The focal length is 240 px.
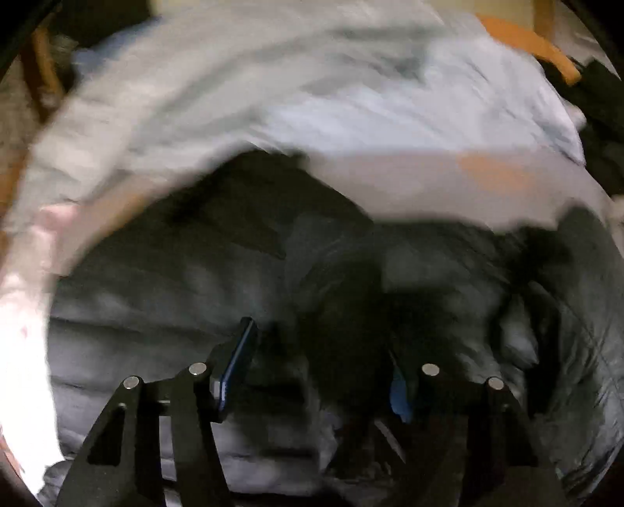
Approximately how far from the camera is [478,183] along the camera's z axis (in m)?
0.216

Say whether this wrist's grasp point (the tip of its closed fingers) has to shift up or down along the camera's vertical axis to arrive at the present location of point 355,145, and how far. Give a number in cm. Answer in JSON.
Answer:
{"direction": "up", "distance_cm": 17.2}

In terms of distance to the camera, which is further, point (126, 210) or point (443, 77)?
point (126, 210)

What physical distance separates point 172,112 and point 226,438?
438mm

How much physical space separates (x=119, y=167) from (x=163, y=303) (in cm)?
40.3

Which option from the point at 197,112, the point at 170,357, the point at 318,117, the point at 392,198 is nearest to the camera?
the point at 170,357

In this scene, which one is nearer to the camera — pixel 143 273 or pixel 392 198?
pixel 143 273

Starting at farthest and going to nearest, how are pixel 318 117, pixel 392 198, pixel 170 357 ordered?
pixel 318 117 → pixel 392 198 → pixel 170 357

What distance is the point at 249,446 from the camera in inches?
3.88

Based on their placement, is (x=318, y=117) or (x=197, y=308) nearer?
(x=197, y=308)

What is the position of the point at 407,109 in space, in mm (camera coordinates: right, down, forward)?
(116, -181, 228)

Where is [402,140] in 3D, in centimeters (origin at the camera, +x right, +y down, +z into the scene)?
(11.0, -14.3, 24.6)

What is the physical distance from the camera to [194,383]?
0.064m

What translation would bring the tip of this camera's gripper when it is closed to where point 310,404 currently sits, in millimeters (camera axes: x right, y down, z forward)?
(0, 42, -18)

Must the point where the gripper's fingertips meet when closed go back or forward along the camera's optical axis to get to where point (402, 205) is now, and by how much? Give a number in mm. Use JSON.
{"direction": "forward", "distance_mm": 86}

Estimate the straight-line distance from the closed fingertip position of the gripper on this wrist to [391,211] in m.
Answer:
0.140

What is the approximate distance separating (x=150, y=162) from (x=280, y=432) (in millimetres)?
434

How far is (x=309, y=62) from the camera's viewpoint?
279 millimetres

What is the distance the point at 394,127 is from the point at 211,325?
27.6cm

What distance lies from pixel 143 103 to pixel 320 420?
46.7 cm

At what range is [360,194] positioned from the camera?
0.233m

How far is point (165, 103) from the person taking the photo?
0.274m

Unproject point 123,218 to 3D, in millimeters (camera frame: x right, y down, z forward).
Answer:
(-281, -64, 278)

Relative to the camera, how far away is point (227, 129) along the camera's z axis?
0.295 m

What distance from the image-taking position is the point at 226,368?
0.240ft

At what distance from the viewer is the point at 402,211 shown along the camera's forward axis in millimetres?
214

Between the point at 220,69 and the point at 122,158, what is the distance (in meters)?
0.247
